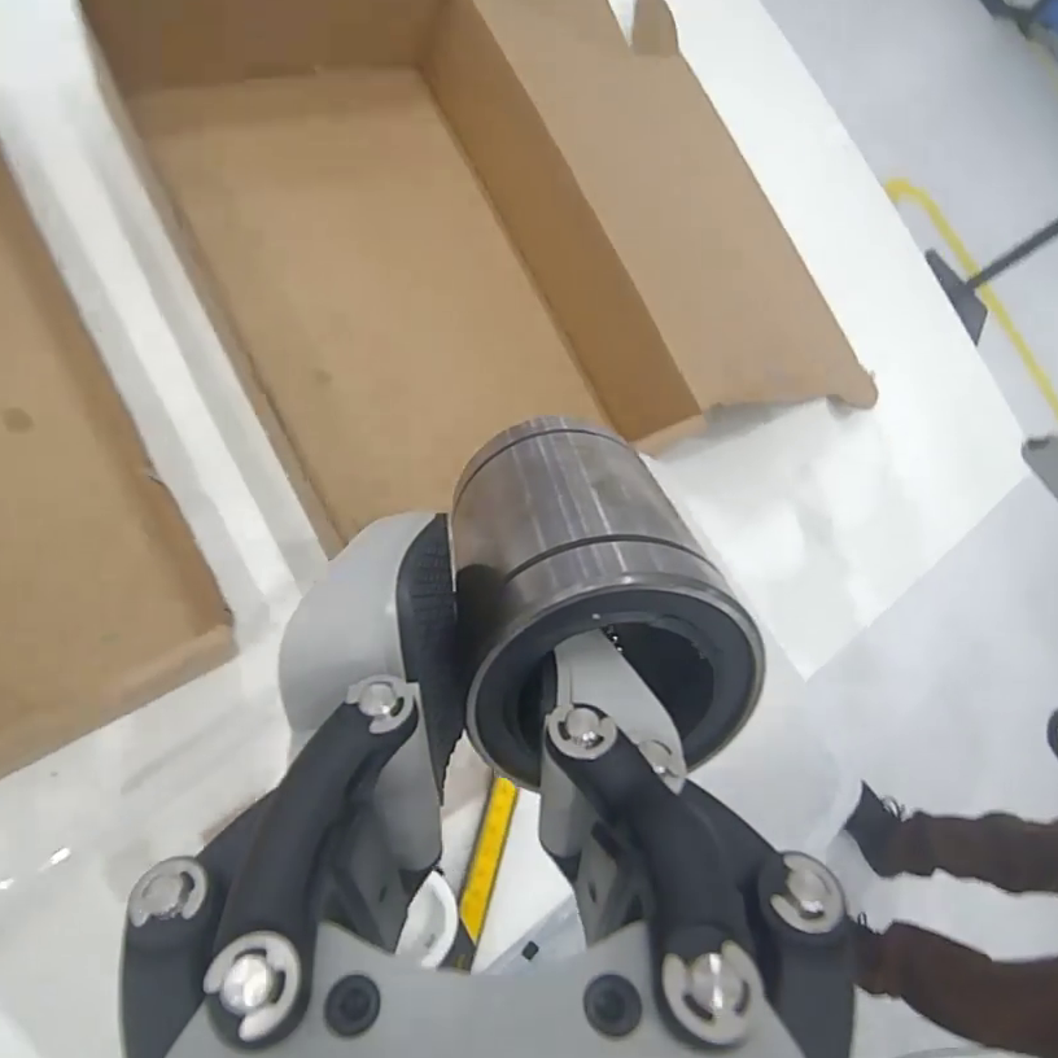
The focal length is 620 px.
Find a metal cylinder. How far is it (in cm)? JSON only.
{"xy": [565, 532], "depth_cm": 11.9}
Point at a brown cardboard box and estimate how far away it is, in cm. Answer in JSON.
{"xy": [450, 213], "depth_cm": 39.1}
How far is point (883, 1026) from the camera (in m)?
1.172
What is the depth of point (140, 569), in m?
0.283
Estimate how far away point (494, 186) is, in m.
0.395
